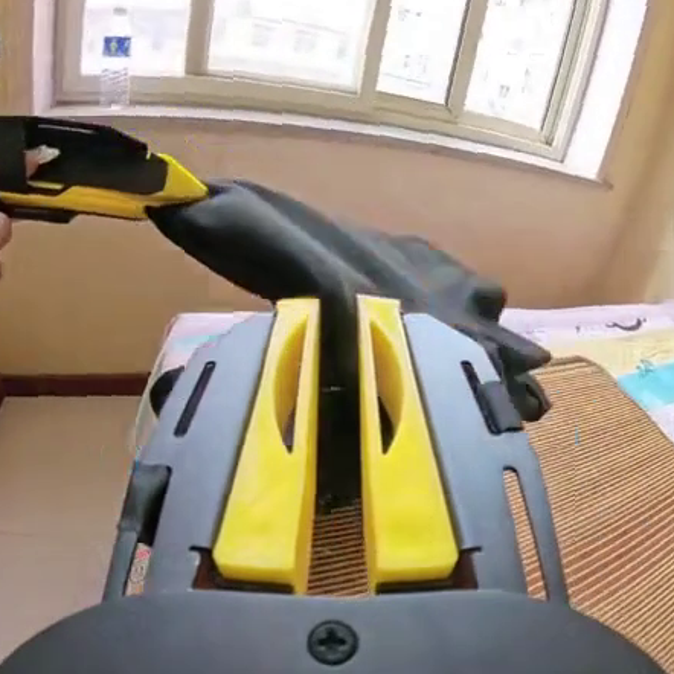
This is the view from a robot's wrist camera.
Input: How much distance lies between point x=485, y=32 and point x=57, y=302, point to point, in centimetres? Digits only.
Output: 169.1
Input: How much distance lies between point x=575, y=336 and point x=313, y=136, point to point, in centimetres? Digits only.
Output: 84.7
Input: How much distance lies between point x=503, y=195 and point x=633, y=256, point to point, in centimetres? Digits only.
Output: 75.5
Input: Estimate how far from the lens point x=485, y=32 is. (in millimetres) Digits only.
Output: 1210
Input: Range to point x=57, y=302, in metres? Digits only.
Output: 1.142
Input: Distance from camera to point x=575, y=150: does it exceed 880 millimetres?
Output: Yes
